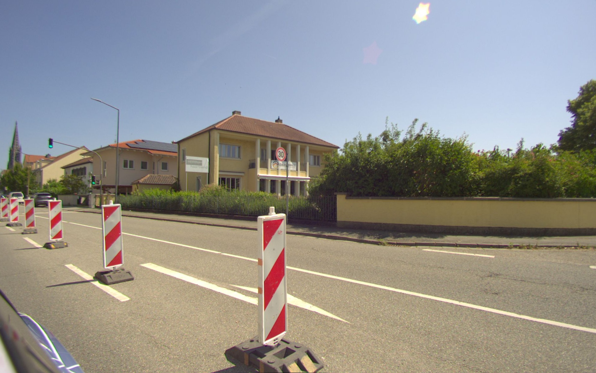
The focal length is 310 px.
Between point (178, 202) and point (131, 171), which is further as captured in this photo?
point (131, 171)

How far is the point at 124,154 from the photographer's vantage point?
37341 millimetres

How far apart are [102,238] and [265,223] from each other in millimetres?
6666

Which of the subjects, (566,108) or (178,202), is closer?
(178,202)

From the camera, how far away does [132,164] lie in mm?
46570

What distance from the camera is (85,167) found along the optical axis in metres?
51.0

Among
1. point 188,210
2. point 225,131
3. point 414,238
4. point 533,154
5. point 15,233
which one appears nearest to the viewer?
point 414,238

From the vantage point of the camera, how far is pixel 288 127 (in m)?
36.4

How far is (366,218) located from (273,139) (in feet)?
65.8

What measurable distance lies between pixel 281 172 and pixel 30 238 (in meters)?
22.0

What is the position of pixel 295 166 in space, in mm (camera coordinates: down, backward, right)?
(-1906, -31939, 199)

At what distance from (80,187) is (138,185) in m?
16.8

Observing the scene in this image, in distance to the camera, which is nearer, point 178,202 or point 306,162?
point 178,202

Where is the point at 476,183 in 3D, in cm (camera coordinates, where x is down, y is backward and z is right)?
(-7, -1040, 616)

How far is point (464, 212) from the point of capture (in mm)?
9956

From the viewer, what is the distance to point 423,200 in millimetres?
10372

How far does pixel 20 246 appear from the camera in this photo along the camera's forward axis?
8610 millimetres

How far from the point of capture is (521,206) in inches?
378

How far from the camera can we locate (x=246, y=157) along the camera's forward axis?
30038 mm

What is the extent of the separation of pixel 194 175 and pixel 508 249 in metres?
26.4

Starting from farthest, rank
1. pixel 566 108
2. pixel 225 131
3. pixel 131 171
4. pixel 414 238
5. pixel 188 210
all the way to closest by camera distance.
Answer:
pixel 131 171 > pixel 566 108 > pixel 225 131 > pixel 188 210 > pixel 414 238

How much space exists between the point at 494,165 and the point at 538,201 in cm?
249

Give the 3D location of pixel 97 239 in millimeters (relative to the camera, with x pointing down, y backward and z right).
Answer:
(1695, -9992, -6323)
